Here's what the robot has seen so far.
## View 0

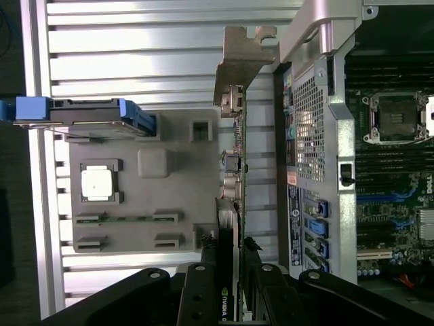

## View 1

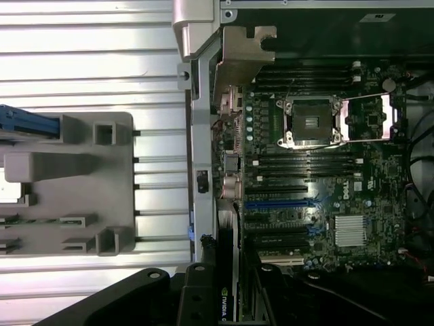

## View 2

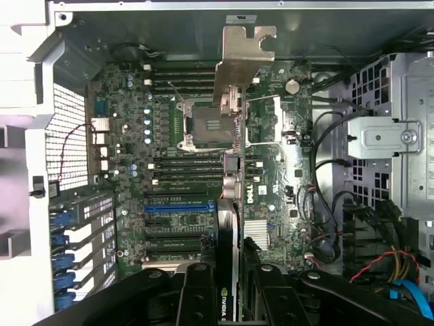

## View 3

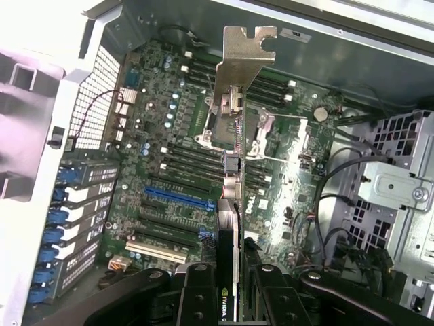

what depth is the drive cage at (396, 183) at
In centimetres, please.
30.6 centimetres.

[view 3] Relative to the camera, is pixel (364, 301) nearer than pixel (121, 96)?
Yes.

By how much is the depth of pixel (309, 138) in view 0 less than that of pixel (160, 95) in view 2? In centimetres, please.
7.2 centimetres.

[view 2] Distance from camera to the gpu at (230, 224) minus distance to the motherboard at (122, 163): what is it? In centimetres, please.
-23.8 centimetres.

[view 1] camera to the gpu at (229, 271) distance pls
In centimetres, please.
13.5 centimetres.

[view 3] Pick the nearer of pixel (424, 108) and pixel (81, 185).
Pixel (81, 185).

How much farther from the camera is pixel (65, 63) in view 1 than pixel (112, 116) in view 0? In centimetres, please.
15.0 centimetres.

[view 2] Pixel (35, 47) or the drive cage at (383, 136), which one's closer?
Pixel (35, 47).

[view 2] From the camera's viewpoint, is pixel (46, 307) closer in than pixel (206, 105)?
Yes.

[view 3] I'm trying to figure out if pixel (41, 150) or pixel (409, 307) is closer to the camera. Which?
Pixel (409, 307).

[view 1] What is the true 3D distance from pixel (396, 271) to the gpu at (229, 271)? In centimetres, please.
36.3 centimetres.

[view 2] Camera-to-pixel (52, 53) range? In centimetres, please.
23.9 centimetres.

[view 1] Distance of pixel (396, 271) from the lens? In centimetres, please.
37.9 centimetres.

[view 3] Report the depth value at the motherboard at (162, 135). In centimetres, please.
37.8 centimetres.

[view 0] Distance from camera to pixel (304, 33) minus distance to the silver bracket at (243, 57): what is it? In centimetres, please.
15.0 centimetres.

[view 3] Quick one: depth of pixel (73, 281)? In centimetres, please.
31.5 centimetres.

